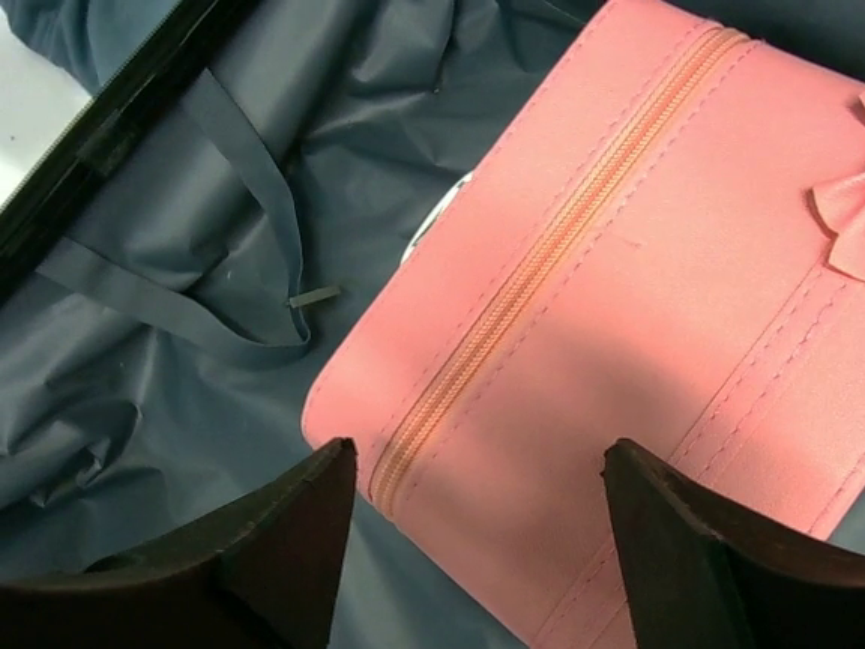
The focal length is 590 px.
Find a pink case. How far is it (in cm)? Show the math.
Location: (478, 458)
Opposite edges: (468, 591), (861, 82)
Size in pixels = sqrt((861 - 468)**2 + (591 - 82)**2) = 643 px
Actual size ~ 18.0 cm
Depth = focal length * actual size / size in pixels = 590 * 18.0 / 643 = 16.5 cm
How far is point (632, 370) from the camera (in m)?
0.154
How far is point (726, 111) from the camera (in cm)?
16.8
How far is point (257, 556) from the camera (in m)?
0.087
